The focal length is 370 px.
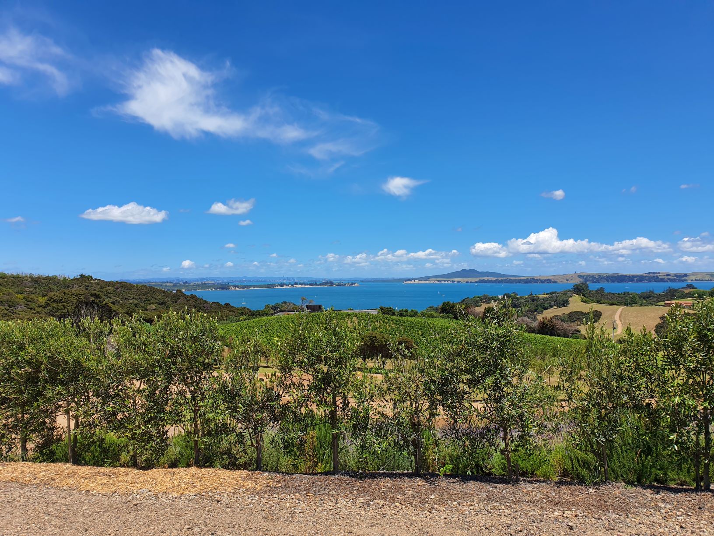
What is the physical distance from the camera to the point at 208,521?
622 centimetres

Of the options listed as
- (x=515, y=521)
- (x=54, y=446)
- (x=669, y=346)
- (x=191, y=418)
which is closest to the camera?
(x=515, y=521)

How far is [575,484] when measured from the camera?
25.2ft

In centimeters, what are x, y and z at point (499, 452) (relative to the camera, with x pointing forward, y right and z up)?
(852, 326, -420)

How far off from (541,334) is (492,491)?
52277mm

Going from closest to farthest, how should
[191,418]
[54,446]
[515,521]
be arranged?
[515,521] → [191,418] → [54,446]

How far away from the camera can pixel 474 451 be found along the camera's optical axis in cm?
827

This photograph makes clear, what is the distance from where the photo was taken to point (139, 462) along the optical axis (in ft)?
32.1

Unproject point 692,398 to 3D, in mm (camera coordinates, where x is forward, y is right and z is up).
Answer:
(7086, 6368, -2477)

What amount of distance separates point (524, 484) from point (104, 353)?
35.7ft

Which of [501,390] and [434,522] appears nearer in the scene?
[434,522]

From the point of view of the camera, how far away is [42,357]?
9297 mm

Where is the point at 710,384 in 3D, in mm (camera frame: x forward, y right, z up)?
(7059, 6674, -2194)

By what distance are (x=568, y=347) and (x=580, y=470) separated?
33156mm

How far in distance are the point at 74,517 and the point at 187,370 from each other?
313cm

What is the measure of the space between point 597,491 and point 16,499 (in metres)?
11.2

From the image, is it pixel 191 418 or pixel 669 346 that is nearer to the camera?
pixel 669 346

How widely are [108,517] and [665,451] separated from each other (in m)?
10.5

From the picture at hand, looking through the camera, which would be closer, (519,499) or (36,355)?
(519,499)

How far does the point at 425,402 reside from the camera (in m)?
8.34

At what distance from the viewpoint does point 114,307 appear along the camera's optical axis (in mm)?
56625

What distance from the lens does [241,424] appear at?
8.81m

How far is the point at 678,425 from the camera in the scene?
7.23 metres
